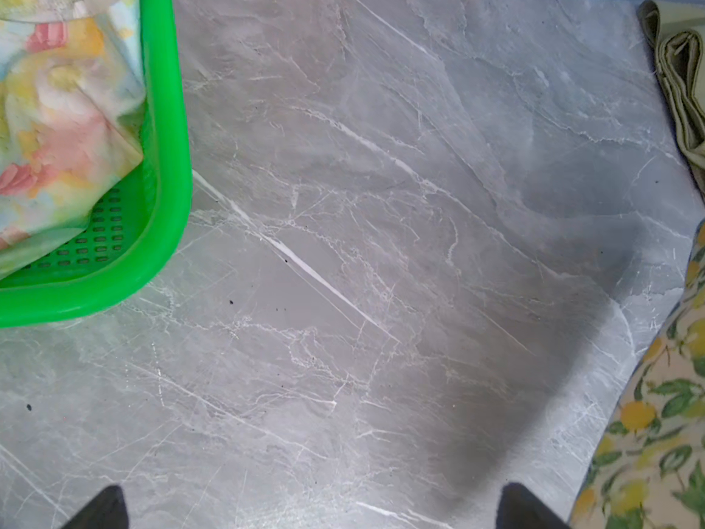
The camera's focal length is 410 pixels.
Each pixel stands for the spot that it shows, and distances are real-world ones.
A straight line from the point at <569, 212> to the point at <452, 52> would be 7 inches long.
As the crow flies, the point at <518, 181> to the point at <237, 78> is 11 inches.
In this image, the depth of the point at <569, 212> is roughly 17 inches.
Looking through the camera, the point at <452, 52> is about 17 inches away.
